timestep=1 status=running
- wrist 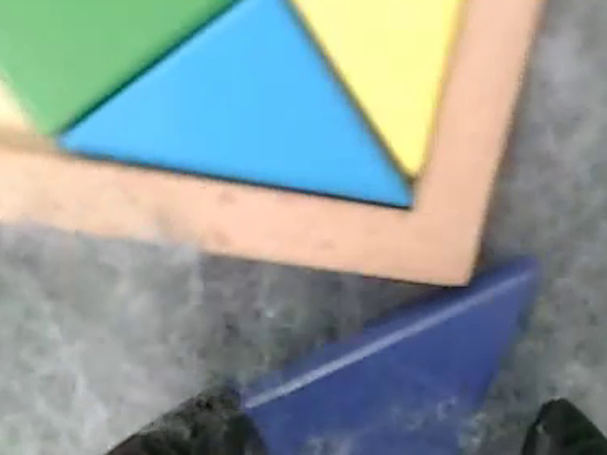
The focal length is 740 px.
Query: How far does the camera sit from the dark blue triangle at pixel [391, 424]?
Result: Roughly 0.114 m.
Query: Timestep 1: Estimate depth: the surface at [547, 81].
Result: Close to 0.110 m.
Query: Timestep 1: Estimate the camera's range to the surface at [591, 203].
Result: The depth is 0.115 m.
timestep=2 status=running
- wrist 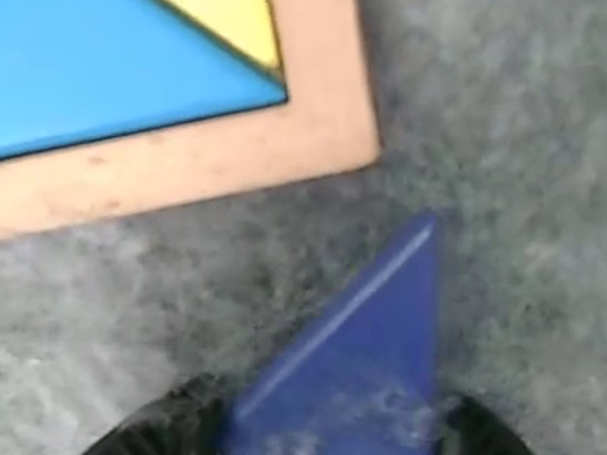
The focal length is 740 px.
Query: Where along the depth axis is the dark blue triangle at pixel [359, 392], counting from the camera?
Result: I'd say 0.112 m.
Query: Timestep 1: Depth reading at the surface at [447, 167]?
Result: Close to 0.104 m.
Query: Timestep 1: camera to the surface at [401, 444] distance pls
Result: Close to 0.115 m.
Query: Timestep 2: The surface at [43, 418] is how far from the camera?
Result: Depth: 0.122 m.
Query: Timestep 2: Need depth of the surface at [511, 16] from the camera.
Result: Its depth is about 0.097 m.
